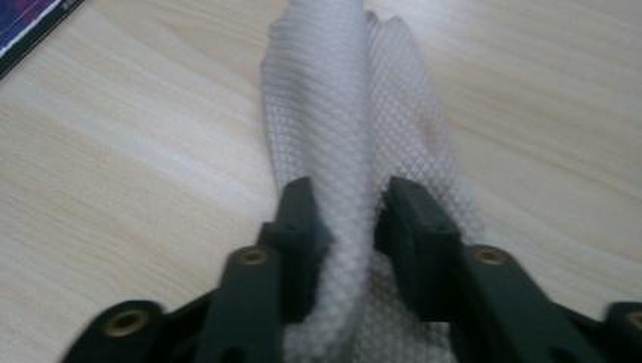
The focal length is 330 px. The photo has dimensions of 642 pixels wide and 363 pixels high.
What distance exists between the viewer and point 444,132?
0.113 metres

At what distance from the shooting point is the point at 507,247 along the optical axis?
116 millimetres

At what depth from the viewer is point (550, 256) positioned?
11.4cm

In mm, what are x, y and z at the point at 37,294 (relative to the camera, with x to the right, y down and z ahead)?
(-93, 37, 108)

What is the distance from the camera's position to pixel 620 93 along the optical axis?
0.137 metres

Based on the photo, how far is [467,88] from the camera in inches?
5.43

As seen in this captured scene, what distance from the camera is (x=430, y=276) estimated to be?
0.069 meters

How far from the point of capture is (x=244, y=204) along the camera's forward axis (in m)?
0.119

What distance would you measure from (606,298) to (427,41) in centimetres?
11.8

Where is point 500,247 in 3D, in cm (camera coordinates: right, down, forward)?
(6.4, 2.3, 11.6)

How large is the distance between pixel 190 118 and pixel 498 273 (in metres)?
0.118

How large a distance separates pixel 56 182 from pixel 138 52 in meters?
0.064

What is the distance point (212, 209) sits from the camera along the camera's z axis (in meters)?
0.119

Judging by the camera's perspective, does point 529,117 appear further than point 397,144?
Yes

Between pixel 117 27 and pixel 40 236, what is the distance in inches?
3.76

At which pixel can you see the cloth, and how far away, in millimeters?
(341, 91), 92 millimeters

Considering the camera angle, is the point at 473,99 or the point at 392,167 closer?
the point at 392,167

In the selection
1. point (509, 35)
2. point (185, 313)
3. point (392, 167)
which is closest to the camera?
point (185, 313)
